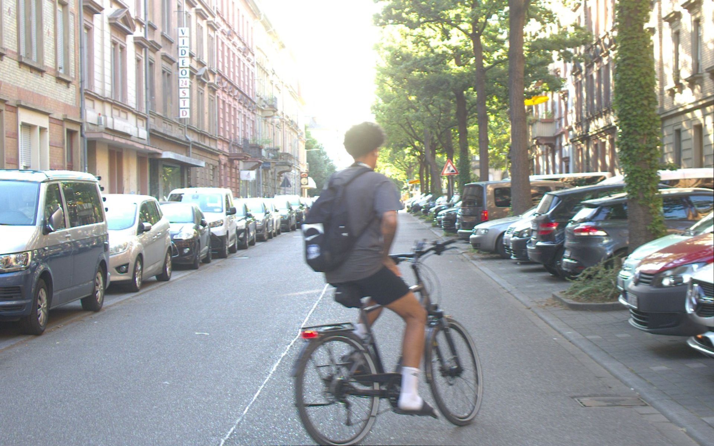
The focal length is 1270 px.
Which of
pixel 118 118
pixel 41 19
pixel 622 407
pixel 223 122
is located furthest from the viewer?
pixel 223 122

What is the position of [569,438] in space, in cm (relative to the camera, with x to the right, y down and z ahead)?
(136, 138, 808)

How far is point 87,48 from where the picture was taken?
39.5 m

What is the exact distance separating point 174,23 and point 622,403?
1906 inches

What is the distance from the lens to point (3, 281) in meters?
12.6

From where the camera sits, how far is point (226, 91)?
71901 millimetres

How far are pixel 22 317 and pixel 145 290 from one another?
6455 millimetres

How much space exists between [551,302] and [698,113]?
92.7 ft

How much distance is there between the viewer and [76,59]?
38490 mm

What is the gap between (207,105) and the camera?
6456 centimetres

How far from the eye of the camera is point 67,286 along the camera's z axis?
1566cm

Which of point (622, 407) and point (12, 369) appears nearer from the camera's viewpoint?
point (622, 407)

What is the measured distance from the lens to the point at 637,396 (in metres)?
9.73

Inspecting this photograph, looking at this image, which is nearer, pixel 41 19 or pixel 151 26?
pixel 41 19

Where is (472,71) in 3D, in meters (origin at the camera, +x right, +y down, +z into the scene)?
(4.70, -5.83, 50.85)

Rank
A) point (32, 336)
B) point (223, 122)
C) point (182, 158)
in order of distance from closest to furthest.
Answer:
1. point (32, 336)
2. point (182, 158)
3. point (223, 122)

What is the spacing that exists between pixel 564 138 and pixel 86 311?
206 ft

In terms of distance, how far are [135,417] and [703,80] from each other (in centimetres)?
3667

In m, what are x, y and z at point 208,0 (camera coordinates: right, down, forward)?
(-7.27, -10.72, 63.18)

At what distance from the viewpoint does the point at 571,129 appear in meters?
74.0

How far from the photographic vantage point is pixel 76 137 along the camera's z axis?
37.9 m

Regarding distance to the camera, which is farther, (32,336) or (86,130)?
(86,130)

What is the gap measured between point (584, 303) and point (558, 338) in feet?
9.30
